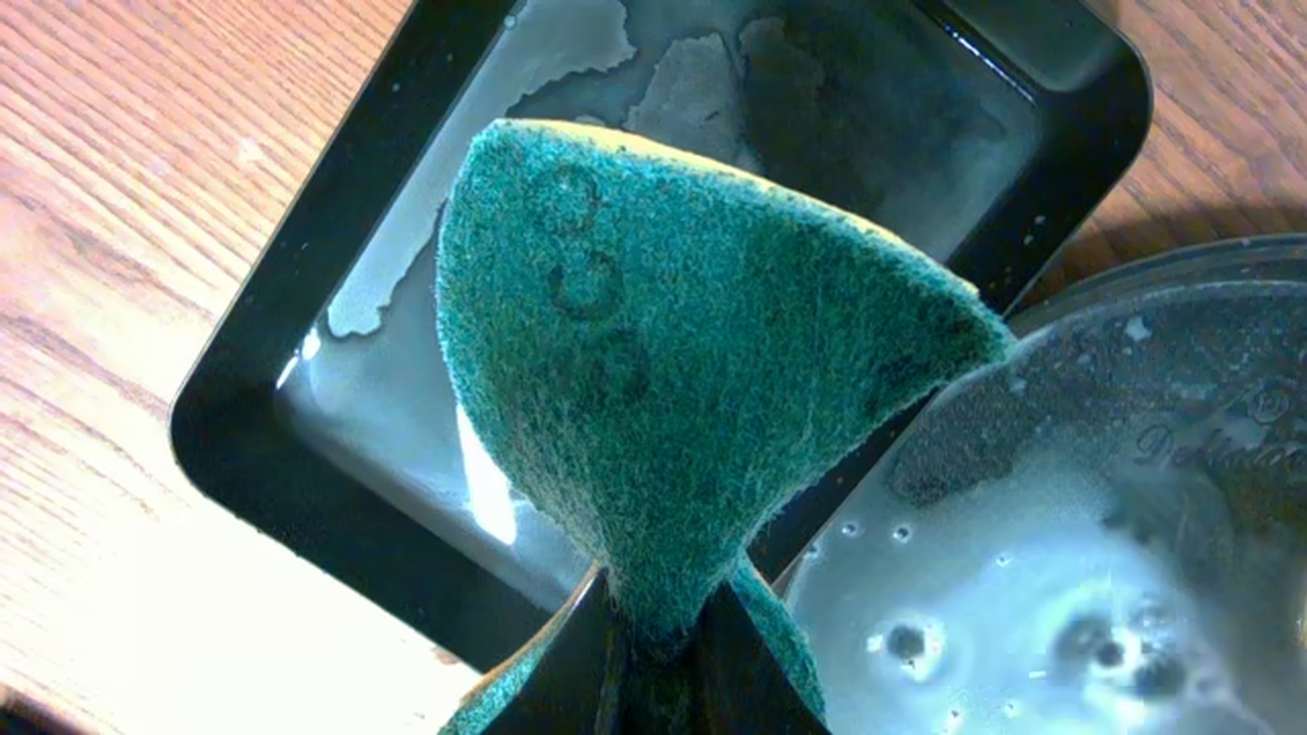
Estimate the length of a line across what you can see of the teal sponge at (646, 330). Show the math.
Physical size ≈ 4.5 cm
Edge pixels: (501, 465), (794, 195)
Size in pixels = √((794 − 501)² + (465 − 195)²) = 398 px
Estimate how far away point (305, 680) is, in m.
0.267
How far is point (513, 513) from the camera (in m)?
0.251
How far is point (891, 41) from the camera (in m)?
0.216
